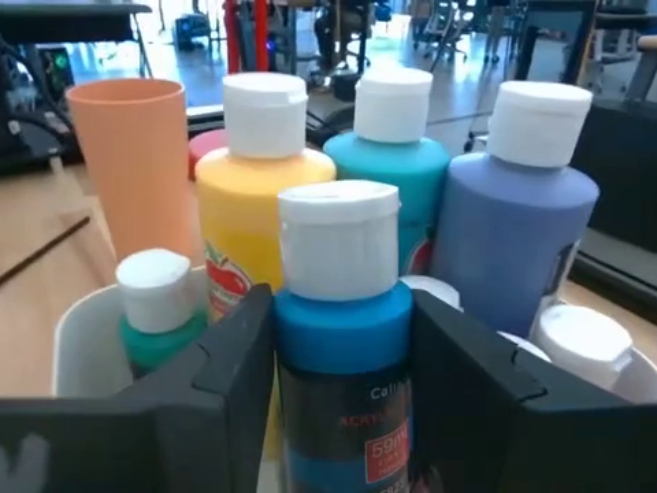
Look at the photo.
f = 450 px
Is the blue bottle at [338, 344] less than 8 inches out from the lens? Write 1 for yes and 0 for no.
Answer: 1
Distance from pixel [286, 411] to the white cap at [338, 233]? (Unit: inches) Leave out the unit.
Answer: 1.8
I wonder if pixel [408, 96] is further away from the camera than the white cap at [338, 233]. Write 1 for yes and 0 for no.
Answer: 1
